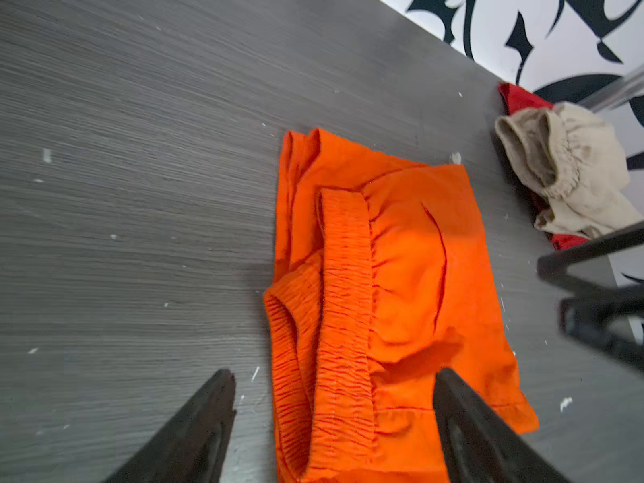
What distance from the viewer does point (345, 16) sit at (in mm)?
384

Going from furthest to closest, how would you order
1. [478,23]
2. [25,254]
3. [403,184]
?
[478,23] → [403,184] → [25,254]

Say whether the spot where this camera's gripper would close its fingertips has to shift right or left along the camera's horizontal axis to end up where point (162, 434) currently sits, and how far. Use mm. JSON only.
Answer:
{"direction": "left", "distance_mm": 40}

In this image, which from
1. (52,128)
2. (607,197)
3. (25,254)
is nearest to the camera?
(25,254)

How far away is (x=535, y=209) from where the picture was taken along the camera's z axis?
467 mm

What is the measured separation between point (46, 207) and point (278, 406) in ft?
0.68

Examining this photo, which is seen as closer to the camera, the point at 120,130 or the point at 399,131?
the point at 120,130

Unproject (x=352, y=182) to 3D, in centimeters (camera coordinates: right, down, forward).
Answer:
(3.4, -6.0, 28.9)

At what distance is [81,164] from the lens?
20.3 centimetres

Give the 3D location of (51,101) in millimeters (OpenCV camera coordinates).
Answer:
(-201, -97, 204)

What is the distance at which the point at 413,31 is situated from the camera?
455mm

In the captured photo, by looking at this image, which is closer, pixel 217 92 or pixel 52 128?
pixel 52 128

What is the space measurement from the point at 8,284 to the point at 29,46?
0.17 metres

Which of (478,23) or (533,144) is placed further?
(478,23)

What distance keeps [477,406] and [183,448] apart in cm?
7.6

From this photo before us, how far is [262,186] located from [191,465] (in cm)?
21.4

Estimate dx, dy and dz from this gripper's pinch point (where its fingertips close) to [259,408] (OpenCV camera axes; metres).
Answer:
(-0.050, 0.071, 0.116)

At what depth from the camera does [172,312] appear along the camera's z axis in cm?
20.3

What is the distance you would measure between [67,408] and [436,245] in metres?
0.31

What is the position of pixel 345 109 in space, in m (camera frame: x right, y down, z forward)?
(0.031, -0.155, 0.334)

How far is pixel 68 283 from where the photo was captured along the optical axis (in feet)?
0.60

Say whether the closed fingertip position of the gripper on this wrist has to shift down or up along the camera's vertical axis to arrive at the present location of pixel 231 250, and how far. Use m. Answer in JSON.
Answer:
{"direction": "up", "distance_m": 0.041}

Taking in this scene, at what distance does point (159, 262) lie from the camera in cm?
20.8

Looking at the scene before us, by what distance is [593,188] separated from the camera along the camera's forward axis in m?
0.39

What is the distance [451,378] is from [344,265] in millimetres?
153

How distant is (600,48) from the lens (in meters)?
0.53

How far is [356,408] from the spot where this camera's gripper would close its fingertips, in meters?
0.13
